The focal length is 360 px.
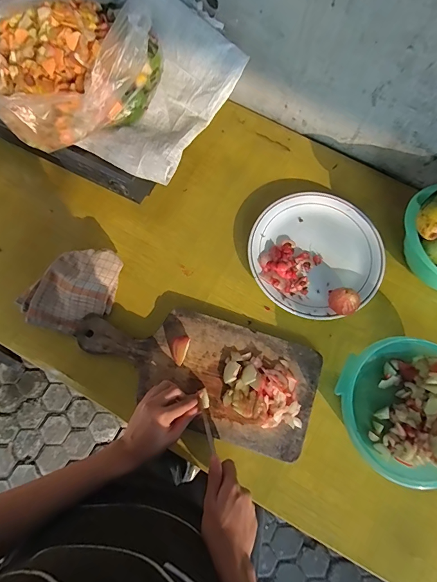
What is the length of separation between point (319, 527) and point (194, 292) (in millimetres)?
388

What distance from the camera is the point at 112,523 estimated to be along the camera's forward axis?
1.380 ft

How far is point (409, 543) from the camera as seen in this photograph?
0.504 m

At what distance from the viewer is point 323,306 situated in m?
0.574

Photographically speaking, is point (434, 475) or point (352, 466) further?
point (352, 466)

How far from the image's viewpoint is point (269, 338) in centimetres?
56.0

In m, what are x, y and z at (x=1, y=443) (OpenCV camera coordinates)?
(-0.747, 0.526, 1.231)

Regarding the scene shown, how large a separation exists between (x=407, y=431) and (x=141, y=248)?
0.505 metres

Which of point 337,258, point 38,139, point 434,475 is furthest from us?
point 337,258

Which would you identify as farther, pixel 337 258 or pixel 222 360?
pixel 337 258

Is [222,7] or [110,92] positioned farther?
[222,7]

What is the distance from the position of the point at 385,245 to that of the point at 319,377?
0.864 feet

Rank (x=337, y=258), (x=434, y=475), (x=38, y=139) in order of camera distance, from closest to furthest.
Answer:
(x=434, y=475), (x=38, y=139), (x=337, y=258)

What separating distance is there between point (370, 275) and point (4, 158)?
0.679m

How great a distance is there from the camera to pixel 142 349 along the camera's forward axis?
55.4 cm

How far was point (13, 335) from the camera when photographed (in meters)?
0.568

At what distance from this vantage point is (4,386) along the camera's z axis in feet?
4.183

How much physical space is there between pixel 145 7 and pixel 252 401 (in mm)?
549

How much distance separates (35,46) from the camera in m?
0.494

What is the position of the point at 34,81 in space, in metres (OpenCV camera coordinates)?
(-0.261, -0.297, 0.508)

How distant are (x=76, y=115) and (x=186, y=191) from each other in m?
0.215

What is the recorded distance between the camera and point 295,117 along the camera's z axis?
26.42 inches

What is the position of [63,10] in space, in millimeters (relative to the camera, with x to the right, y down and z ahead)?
(-200, -361, 460)
